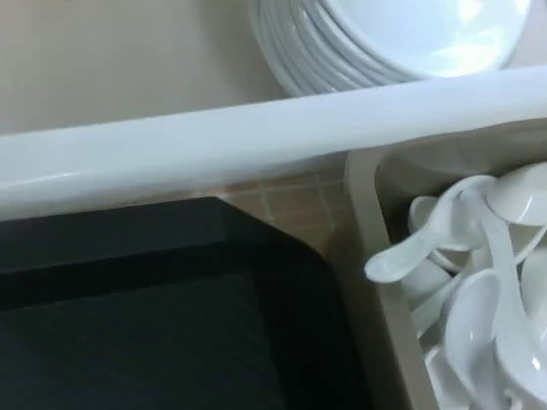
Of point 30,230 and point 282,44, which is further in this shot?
point 282,44

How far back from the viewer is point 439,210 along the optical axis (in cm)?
48.6

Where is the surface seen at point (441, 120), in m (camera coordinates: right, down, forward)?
(0.071, -0.036, 0.388)

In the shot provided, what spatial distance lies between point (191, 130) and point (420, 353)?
0.505ft

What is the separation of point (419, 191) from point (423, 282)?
55 millimetres

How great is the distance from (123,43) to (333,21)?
0.125 metres

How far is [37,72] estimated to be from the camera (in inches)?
18.60

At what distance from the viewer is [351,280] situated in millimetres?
455

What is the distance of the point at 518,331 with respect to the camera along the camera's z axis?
456mm

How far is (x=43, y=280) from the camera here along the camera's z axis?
16.57 inches

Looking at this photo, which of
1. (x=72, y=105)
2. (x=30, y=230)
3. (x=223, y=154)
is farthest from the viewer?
(x=72, y=105)

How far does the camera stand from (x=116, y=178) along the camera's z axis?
0.317m

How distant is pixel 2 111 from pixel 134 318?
128 mm

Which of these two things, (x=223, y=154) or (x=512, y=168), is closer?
(x=223, y=154)

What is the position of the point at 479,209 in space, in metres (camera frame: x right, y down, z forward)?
(0.113, 0.003, 0.498)

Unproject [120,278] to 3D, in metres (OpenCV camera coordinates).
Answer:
(-0.077, 0.037, 0.441)

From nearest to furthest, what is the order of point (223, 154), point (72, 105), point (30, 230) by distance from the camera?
point (223, 154), point (30, 230), point (72, 105)

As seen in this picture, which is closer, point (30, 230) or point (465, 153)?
point (30, 230)

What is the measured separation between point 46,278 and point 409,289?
0.617ft

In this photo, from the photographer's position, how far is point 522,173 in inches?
20.17

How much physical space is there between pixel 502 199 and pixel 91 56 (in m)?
0.240

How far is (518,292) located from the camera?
0.474m

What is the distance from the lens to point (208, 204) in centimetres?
45.8
